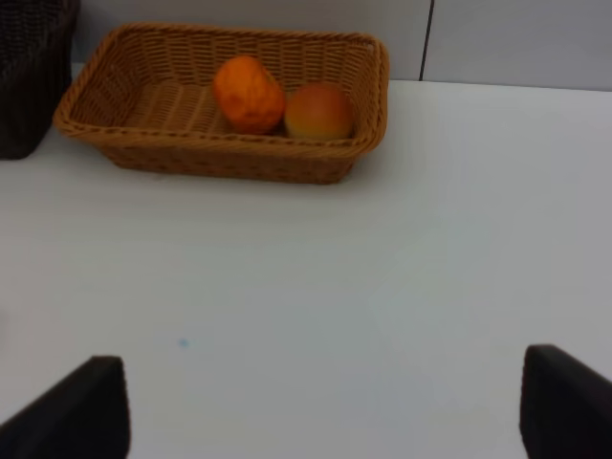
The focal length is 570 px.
Could you estimate how far the surface at (21, 171) is from the camera? Answer in inches. Roughly is fine. Just the number.
Answer: 21
Could you estimate how far the surface at (72, 272) is from the camera? Answer in inches. Roughly is fine. Just the number.
Answer: 17
Could you estimate how far the surface at (56, 324) is from the camera? Answer in inches. Roughly is fine. Just the number.
Answer: 16
Could you estimate how far the surface at (430, 82) is from the camera? Answer in inches. Roughly is fine. Just the number.
Answer: 24
Could you estimate how far the surface at (441, 290) is from the camera? Answer in inches. Roughly is fine. Just the number.
Answer: 16
Could you estimate how far the surface at (343, 379) is from the camera? Answer in inches. Roughly is fine. Just the number.
Answer: 15
The surface at (72, 272) is how far from the surface at (430, 82)? Answer in inches. Roughly is fine. Just the number.
Answer: 16
what is distance of the surface at (76, 404) to the camera
Answer in inches. Roughly is fine. Just the number.
Answer: 4
